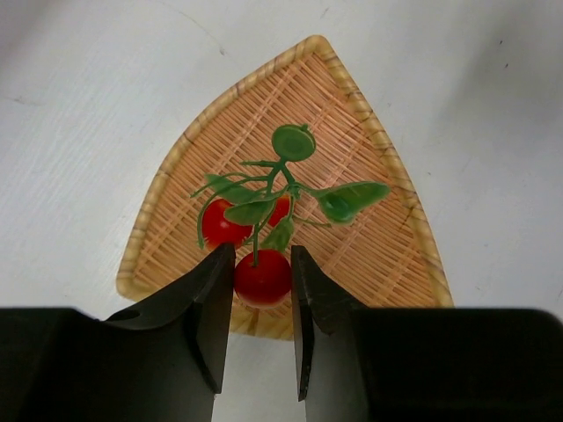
Point to the shallow orange-tan woven basket. (Use "unknown" if it's out of view.)
column 308, row 98

